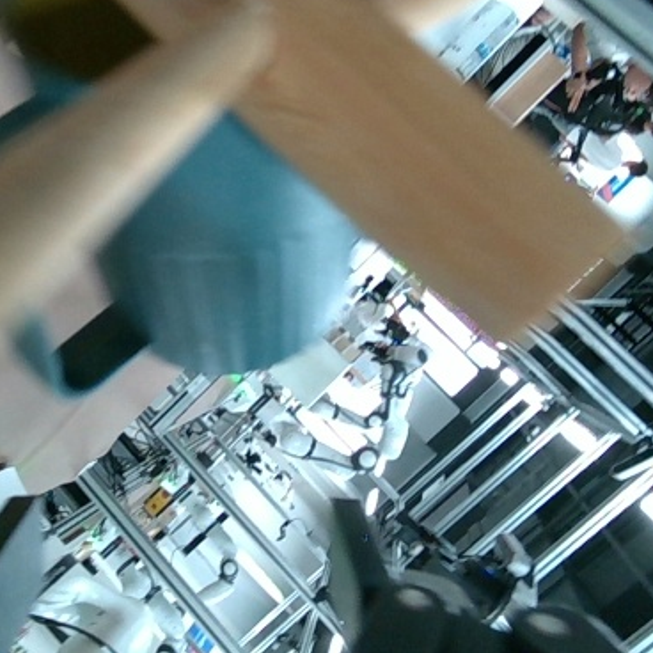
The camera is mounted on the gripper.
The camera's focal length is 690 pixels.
Query: Relative to the gripper, is the crossing rack pegs at (13, 275) on the left?
Result: Yes.
Query: Could you tell me the side and height adjustment to line the gripper up with the cup at (224, 261) in m? A rough figure will do.
Result: 0.01 to the right, 0.07 up
Query: From the gripper's perspective, how far above or below its aim is the crossing rack pegs at (13, 275) in m? A rough figure will do.
Result: 0.07 up
